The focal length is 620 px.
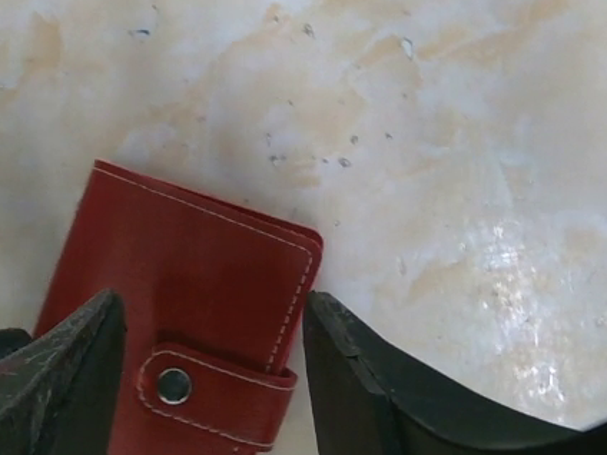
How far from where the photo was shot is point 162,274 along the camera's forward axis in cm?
17.4

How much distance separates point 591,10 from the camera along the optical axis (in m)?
0.19

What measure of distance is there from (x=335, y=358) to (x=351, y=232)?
0.08 metres

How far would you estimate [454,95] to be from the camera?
0.19 meters

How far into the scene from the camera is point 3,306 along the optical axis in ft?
0.65

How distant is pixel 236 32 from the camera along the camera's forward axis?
0.20 m

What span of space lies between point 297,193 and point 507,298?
0.07 meters

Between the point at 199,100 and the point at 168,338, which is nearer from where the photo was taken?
the point at 168,338

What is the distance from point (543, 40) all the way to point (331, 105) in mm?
64

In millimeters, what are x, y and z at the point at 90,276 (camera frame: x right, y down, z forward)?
(-63, 15, 177)

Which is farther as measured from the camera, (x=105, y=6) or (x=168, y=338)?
(x=105, y=6)

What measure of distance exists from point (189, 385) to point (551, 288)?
0.11 meters

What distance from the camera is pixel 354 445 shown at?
0.325ft

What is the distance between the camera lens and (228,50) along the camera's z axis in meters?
0.20

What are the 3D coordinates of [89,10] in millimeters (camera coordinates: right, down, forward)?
(-71, -72, 198)

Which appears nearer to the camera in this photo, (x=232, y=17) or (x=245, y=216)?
(x=245, y=216)

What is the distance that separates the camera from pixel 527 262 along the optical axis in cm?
18.8

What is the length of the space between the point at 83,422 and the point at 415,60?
0.14m

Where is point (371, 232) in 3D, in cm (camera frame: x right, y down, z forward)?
(2.0, 0.1, 19.1)

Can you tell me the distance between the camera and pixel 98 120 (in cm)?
19.7

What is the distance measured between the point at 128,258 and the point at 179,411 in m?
0.05
